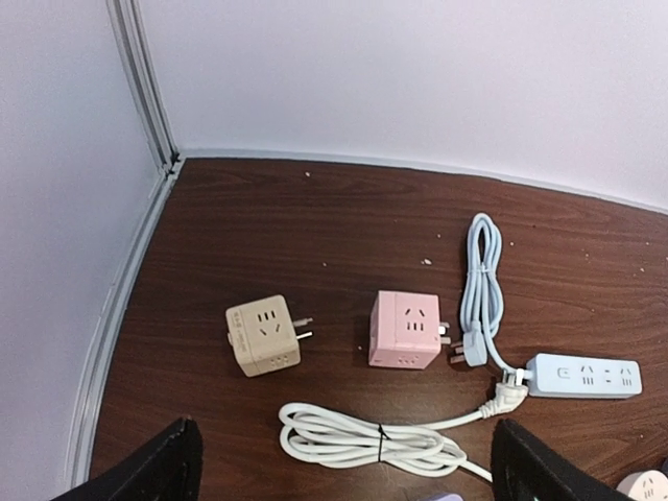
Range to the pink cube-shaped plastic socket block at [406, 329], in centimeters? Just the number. 31
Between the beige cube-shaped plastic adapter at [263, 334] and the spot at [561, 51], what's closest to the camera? beige cube-shaped plastic adapter at [263, 334]
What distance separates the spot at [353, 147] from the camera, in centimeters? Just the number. 53
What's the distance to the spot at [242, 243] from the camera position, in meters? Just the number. 0.42
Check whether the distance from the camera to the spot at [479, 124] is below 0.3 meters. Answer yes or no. no
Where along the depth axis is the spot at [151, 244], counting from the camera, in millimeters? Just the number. 413
